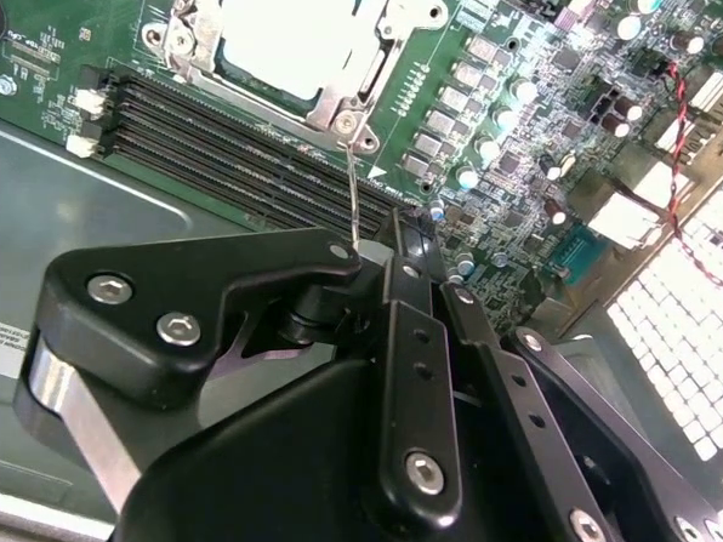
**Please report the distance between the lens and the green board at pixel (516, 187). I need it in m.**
0.212 metres

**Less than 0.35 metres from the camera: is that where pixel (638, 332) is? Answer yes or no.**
yes

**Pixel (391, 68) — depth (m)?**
0.186 metres

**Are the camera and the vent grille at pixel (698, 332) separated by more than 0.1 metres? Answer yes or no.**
yes

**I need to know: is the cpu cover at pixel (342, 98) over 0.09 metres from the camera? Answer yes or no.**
yes

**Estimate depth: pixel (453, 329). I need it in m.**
0.111 metres

